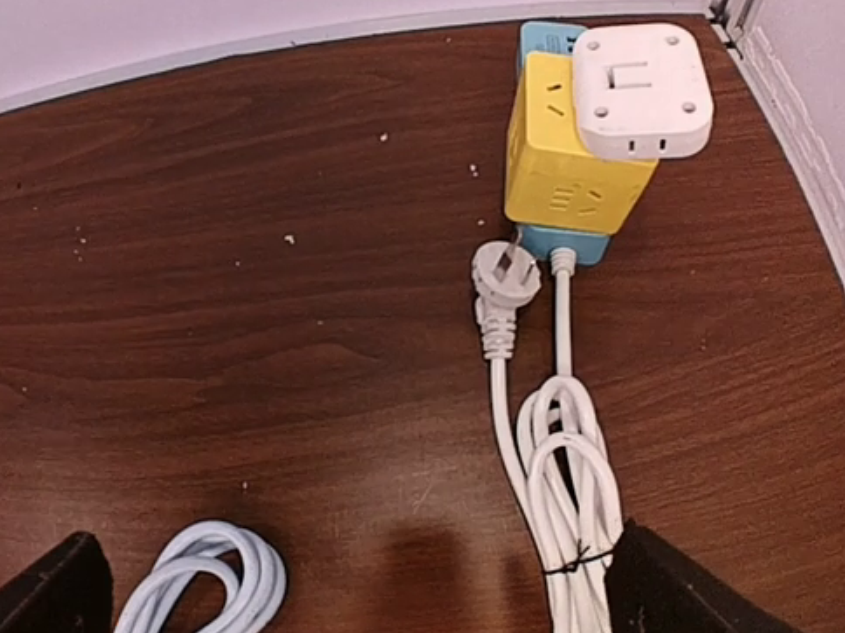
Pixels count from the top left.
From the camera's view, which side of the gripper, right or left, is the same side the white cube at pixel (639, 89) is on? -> Right.
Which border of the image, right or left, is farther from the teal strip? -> Left.
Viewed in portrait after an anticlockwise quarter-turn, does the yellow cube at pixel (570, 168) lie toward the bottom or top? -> Top.
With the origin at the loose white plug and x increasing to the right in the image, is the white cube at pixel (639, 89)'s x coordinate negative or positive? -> Positive.
